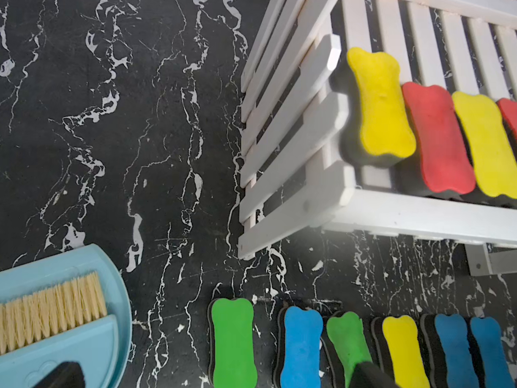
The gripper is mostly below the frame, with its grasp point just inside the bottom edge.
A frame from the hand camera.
whats the distance gripper tips -> the brush
Use inches. Tell me briefly. Answer: Looks like 8.2 inches.
